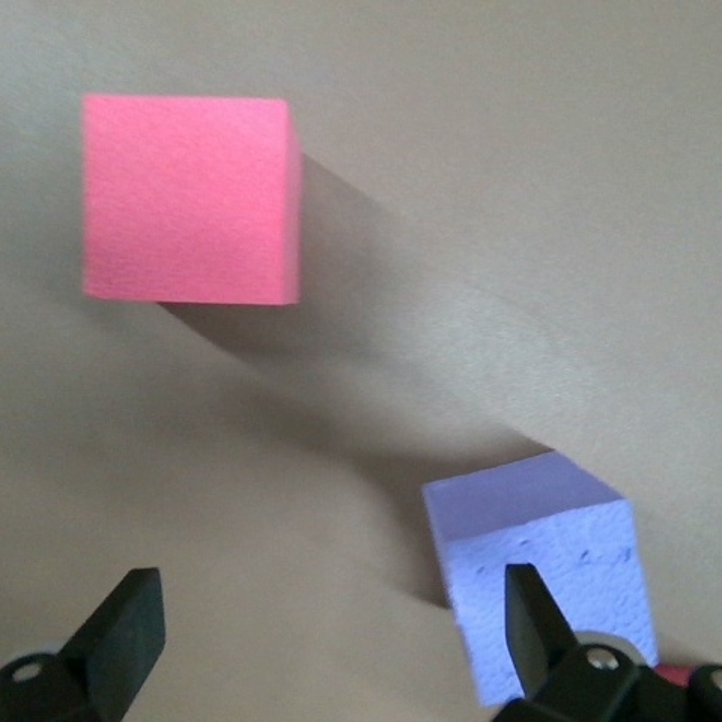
> sideways + vertical offset from gripper axis to the block near 191,179
In cm, please. Number only. Count right and down as positive.
[-4.2, -11.2]
> How far does the block near 191,179 lie from the point of view of this shot (cm)? Number only.
17.1
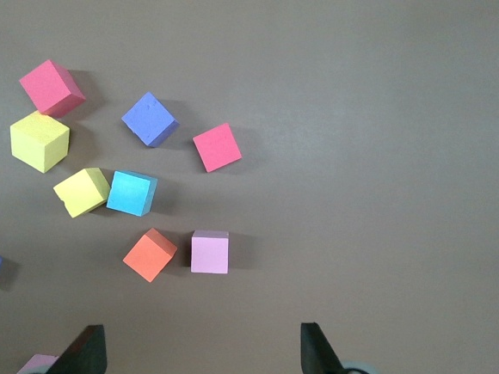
> sideways + vertical offset from gripper axis to the blue cube near 150,120
In cm, please. Number only. Count right and down as positive.
[-10.2, -15.2]
> How far does the blue cube near 150,120 lie from the point of view of this shot (cm)? Number only.
51.2
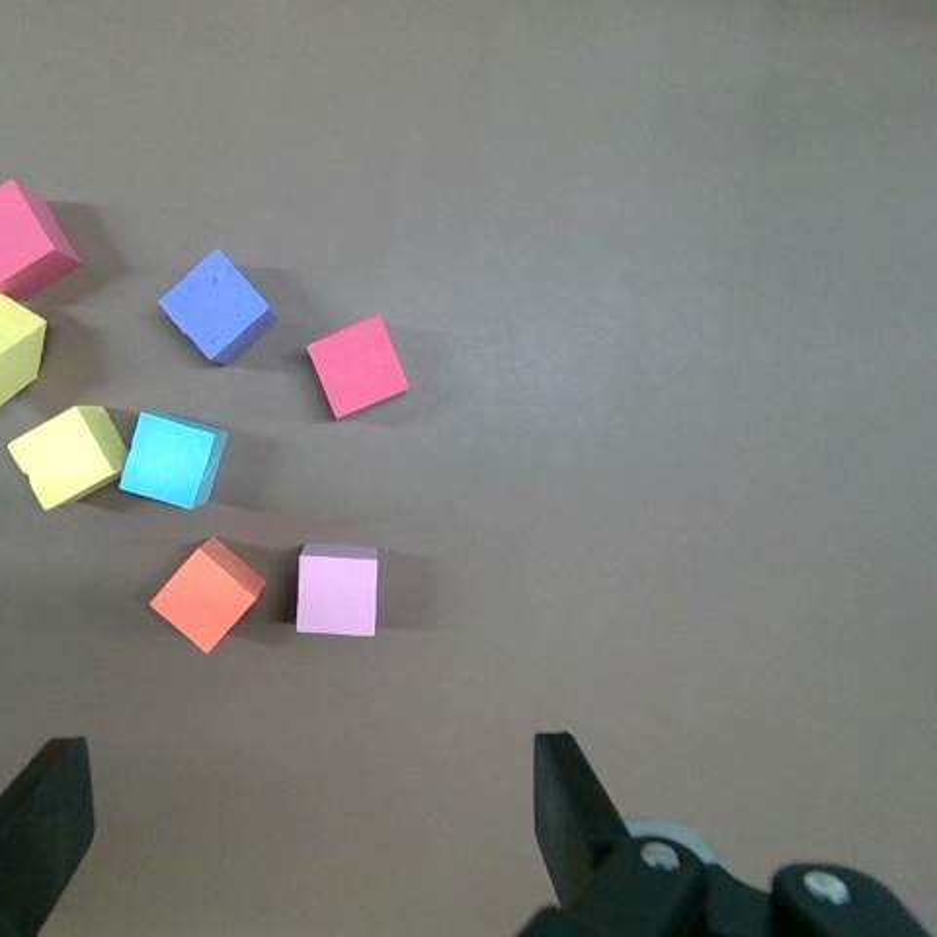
> sideways + vertical offset from gripper axis to the blue cube near 223,313
In cm, please. Number only. Count right and down as positive.
[-8.8, -13.0]
> How far does the blue cube near 223,313 lie from the point of view of this shot (cm)? Number only.
55.7
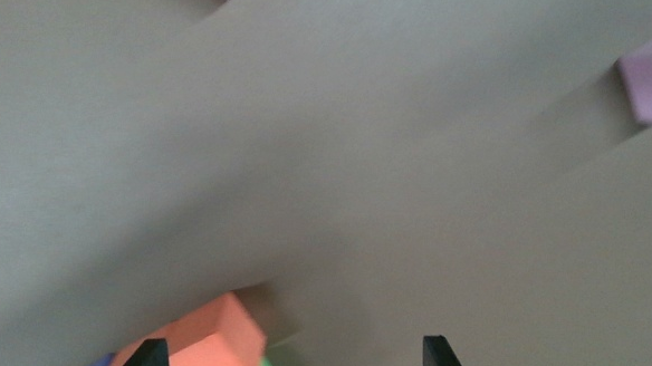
> sideways + vertical offset from gripper axis to the purple block near 649,68
In cm, please. Number only. Count right and down as positive.
[26.0, -12.9]
> How far does the purple block near 649,68 lie from the point of view of this shot (cm)? Number only.
32.7
